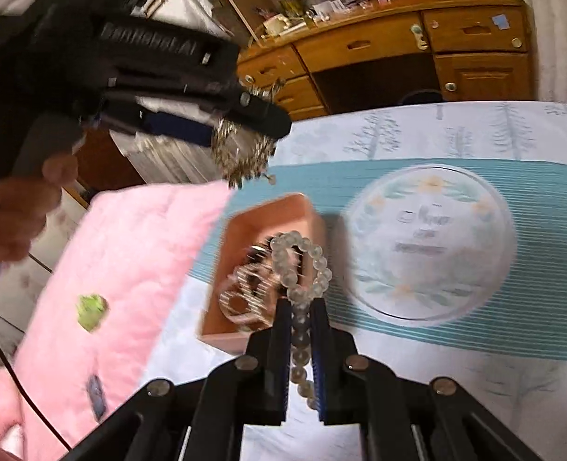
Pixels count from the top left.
Q1. is pixel (91, 363) more distant from the lens than the tiara @ (242, 157)
A1. yes

Q2. Which sits in front relative to the camera, pixel (115, 315) or the box @ (251, 223)? Use a full sentence.
A2. Between the box @ (251, 223) and pixel (115, 315), the nearer to the camera turns out to be the box @ (251, 223).

Q3. What's the distance to pixel (194, 312) from the camera position? A rough figure will do. Use a full sentence.
A3. The distance from the camera to pixel (194, 312) comes out to 38 centimetres.

